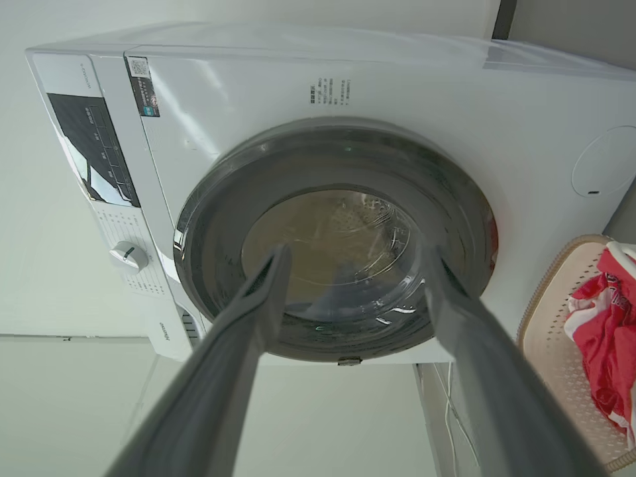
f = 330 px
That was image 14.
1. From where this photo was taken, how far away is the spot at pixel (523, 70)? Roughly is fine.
14 inches
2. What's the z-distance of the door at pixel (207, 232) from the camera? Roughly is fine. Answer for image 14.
18 inches
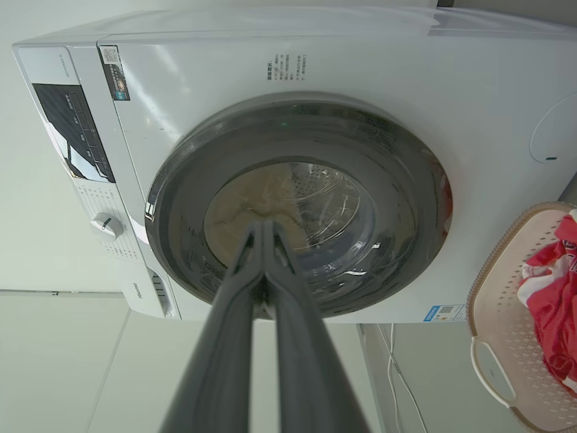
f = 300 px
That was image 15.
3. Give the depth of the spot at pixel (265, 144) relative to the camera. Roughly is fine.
15 inches
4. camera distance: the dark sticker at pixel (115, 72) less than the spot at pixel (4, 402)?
Yes
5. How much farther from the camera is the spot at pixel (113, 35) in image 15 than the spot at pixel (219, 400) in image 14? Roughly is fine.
10 inches
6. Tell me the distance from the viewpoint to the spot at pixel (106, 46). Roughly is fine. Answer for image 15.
13 inches
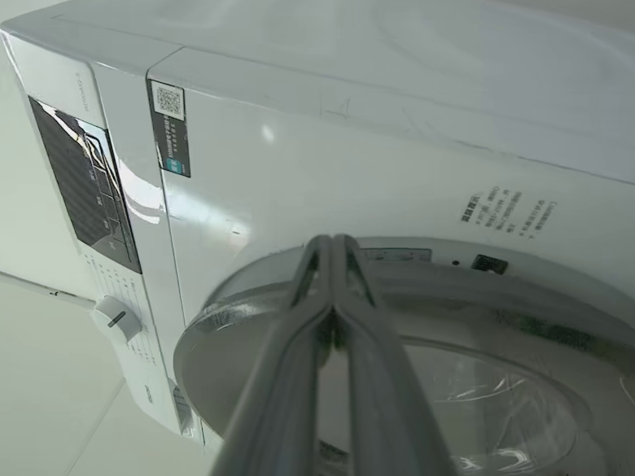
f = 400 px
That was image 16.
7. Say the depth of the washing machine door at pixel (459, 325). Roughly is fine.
9 inches
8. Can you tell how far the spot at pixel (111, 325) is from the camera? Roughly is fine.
17 inches
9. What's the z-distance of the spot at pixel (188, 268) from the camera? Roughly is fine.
13 inches
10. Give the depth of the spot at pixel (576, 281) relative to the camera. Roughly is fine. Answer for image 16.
10 inches
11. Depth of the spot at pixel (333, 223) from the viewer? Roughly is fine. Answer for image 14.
21 inches
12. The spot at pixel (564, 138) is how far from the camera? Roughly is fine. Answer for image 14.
16 inches
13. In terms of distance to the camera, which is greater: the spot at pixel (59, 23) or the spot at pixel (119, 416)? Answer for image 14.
The spot at pixel (119, 416)
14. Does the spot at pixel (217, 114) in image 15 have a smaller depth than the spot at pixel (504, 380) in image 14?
No
